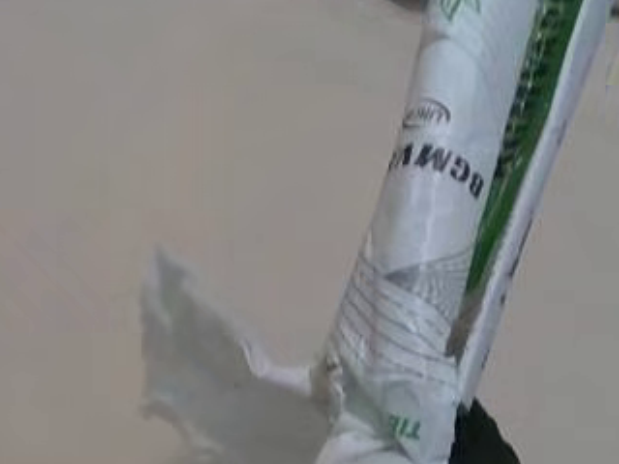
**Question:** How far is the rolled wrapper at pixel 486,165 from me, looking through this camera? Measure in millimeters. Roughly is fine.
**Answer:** 108

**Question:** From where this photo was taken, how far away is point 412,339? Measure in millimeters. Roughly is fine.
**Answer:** 91

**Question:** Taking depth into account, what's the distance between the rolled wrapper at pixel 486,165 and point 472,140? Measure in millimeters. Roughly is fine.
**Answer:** 4

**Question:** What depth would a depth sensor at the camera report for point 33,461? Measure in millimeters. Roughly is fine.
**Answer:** 288

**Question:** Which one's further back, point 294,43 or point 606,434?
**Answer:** point 294,43

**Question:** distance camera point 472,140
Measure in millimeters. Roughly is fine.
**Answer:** 107

